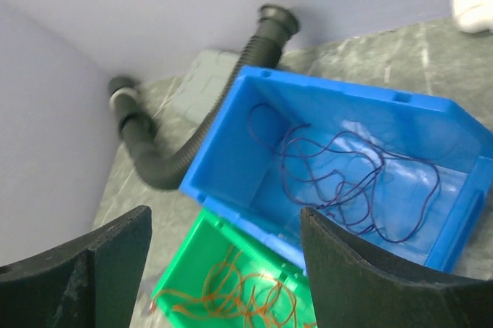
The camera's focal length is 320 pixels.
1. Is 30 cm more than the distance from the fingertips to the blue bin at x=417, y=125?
Yes.
